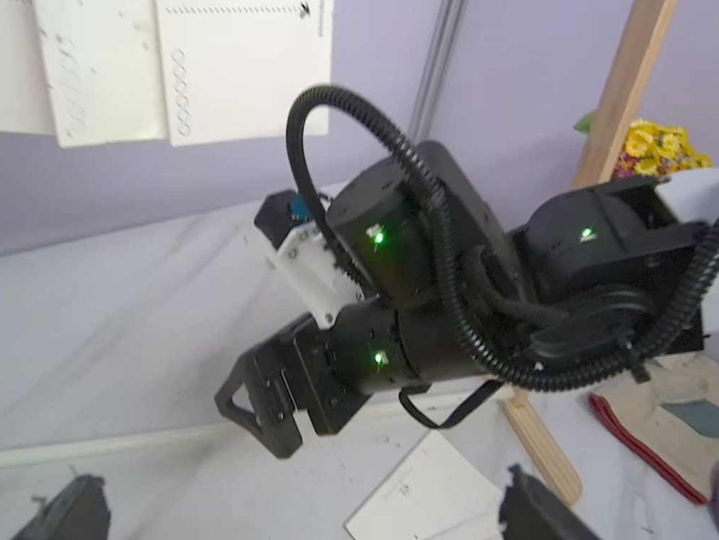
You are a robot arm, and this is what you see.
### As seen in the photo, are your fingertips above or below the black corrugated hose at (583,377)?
below

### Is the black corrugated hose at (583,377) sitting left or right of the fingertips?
right

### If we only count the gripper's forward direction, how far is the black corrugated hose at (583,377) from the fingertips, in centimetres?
10.0 cm

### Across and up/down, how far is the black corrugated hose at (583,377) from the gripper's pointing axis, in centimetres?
right by 12.0 cm; down by 6.3 cm

